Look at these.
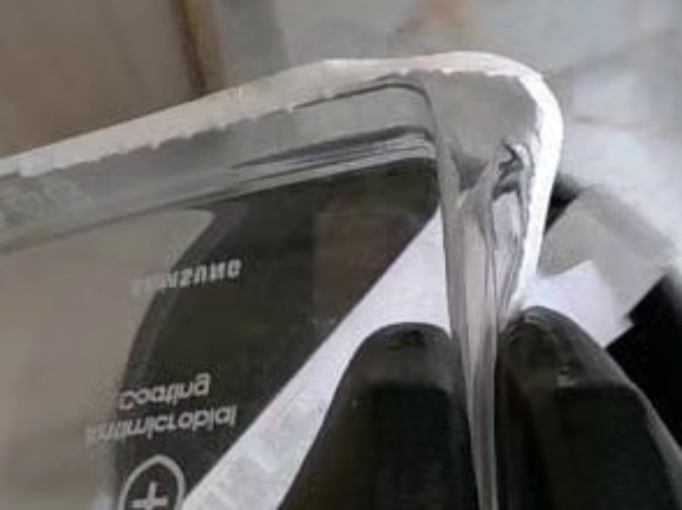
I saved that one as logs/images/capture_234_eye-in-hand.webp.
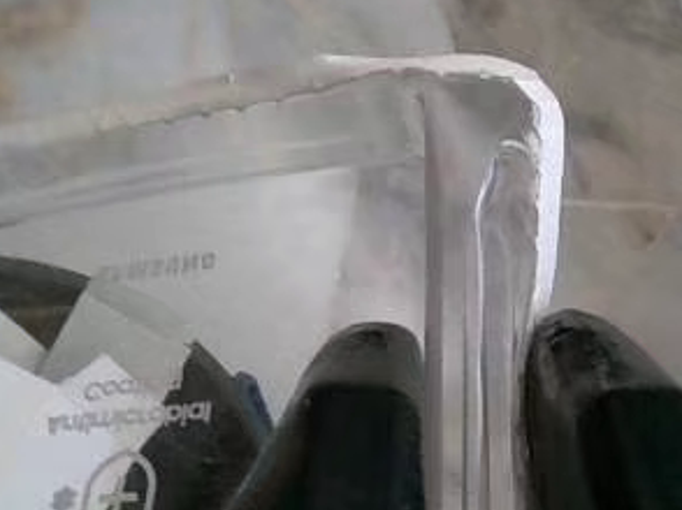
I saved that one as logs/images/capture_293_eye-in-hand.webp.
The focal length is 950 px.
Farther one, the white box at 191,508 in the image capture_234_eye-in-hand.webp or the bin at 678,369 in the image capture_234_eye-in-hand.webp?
The bin

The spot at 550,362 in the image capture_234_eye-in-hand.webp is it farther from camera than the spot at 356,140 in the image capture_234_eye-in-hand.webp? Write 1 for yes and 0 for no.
0

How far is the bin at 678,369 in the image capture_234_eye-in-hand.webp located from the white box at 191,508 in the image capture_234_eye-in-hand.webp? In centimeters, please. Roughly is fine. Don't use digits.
Thirty-nine centimetres

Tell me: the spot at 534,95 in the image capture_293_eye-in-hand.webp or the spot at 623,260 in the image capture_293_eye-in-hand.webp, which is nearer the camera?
The spot at 534,95 in the image capture_293_eye-in-hand.webp

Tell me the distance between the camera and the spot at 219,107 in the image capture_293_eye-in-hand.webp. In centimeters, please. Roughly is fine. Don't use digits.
Sixteen centimetres

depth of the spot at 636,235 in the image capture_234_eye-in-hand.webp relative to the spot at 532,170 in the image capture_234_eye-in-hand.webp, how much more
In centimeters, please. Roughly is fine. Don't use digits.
Thirty-six centimetres

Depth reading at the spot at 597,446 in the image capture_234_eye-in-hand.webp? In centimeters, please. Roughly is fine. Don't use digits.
Seven centimetres

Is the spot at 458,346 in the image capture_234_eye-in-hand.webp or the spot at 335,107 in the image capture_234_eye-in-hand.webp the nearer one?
The spot at 458,346 in the image capture_234_eye-in-hand.webp

